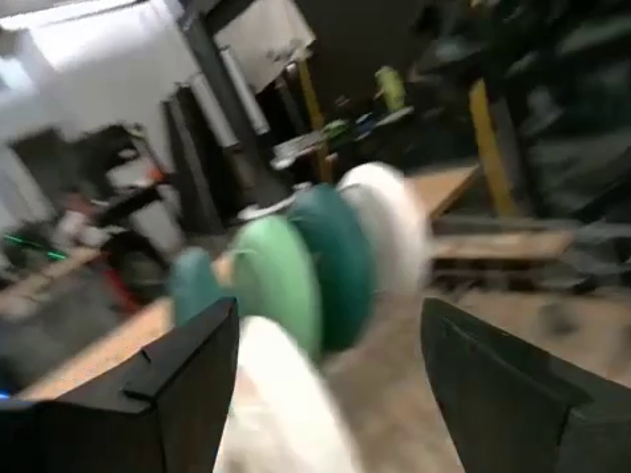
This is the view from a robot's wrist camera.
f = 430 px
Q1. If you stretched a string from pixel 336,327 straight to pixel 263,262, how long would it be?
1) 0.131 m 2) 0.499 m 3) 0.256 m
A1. 1)

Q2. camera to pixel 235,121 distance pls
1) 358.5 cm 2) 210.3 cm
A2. 2)

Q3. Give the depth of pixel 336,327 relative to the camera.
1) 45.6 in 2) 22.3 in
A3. 2)

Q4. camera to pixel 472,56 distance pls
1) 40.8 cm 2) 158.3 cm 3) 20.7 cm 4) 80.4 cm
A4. 1)

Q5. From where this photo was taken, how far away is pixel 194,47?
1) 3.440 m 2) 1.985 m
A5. 2)

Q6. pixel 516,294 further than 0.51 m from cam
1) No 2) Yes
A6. 2)

